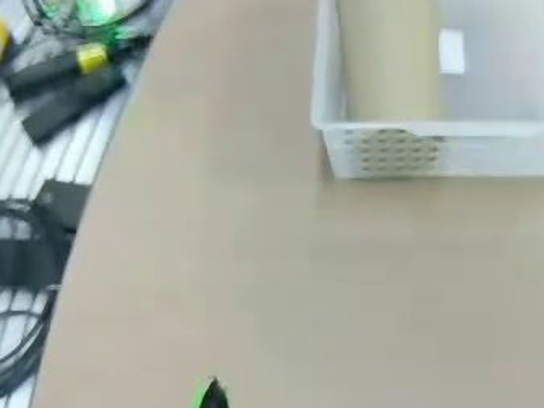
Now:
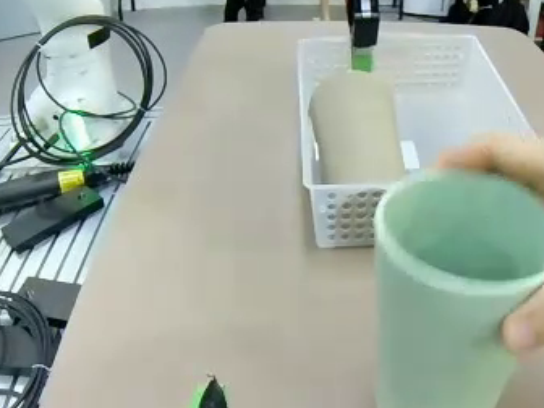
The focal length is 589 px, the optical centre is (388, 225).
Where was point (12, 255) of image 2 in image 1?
[32, 150]
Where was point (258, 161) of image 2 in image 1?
[279, 53]
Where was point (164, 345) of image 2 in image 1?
[159, 308]
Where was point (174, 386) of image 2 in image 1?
[168, 359]
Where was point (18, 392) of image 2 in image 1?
[37, 313]
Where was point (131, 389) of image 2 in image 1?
[125, 362]
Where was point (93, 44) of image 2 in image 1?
out of view
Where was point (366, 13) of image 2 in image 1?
out of view
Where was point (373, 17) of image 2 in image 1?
out of view
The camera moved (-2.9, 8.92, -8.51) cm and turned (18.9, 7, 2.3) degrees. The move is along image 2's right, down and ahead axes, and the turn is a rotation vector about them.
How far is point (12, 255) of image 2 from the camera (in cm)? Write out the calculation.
In image 1: (32, 150)
Lens distortion: too large to triangulate
Depth by eye ~ 66.5 cm
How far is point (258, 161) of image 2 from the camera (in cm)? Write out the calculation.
In image 1: (279, 53)
Lens distortion: too large to triangulate
Depth by eye ~ 61.0 cm
